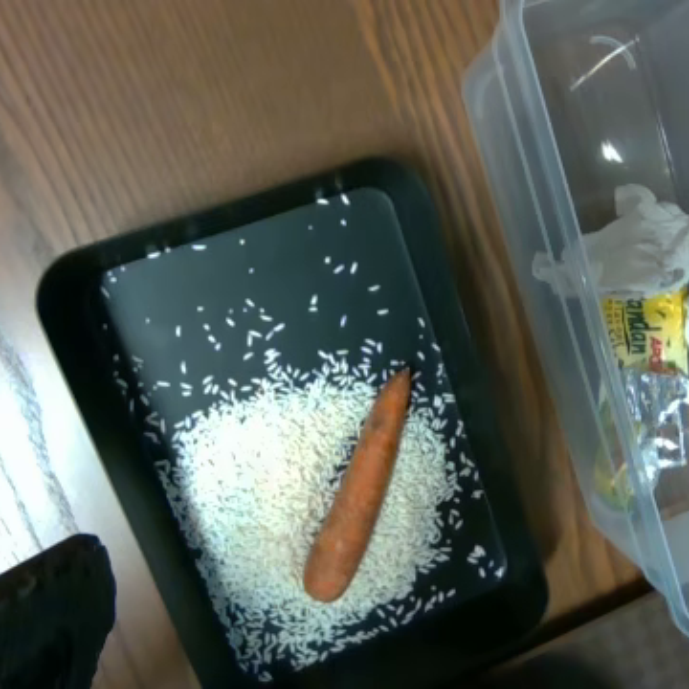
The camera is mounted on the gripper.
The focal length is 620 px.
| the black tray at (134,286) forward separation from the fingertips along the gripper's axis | 227 millimetres |
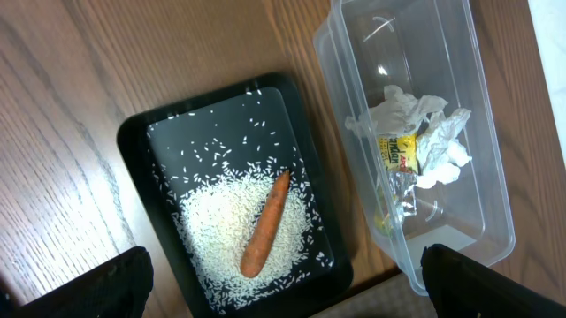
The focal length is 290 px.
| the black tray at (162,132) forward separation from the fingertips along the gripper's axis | 227 millimetres |
